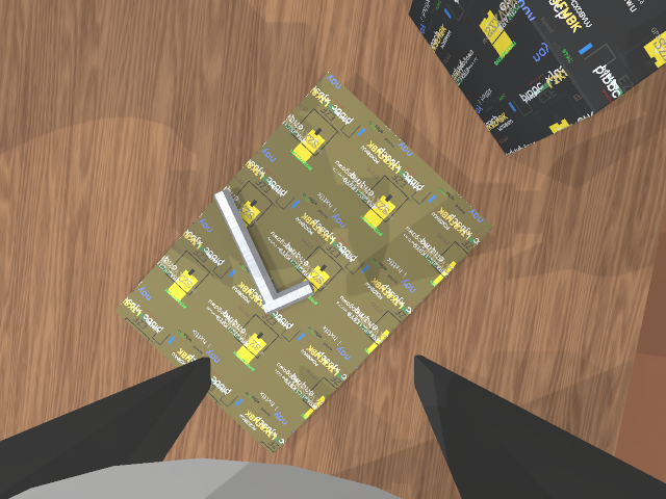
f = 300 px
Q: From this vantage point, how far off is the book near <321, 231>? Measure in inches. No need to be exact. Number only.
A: 7
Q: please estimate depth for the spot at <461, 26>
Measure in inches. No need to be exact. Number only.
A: 6
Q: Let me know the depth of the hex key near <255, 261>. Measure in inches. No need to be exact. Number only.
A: 7
